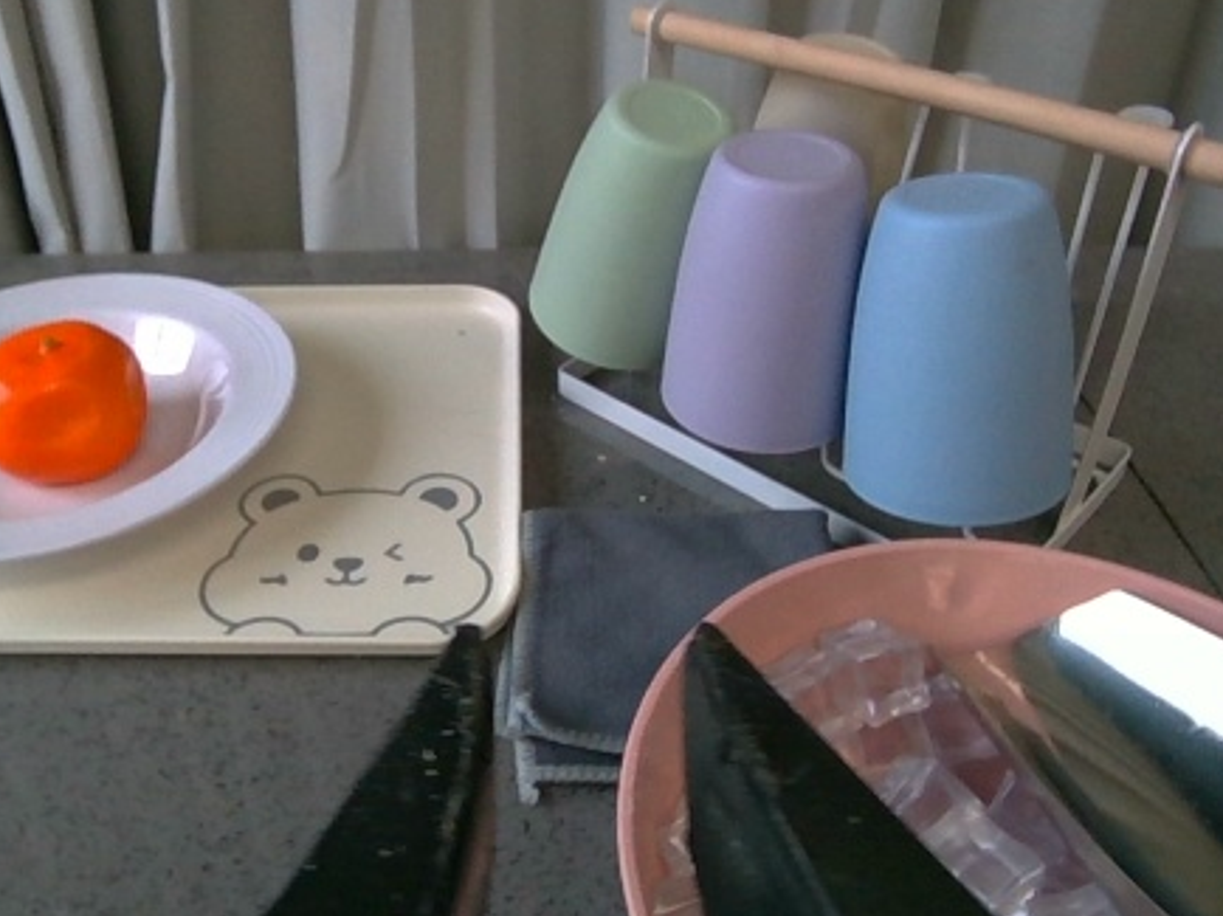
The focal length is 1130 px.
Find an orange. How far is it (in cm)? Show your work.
Position in the image: (60, 384)
Edge pixels: (57, 322), (57, 483)
Span in pixels = 483 - 322 = 161 px
Real span: about 7.1 cm
Distance from the camera = focal length * real span / span in pixels = 1130 * 7.1 / 161 = 49.8 cm
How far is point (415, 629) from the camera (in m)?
0.426
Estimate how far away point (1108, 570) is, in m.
0.307
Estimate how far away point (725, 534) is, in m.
0.447
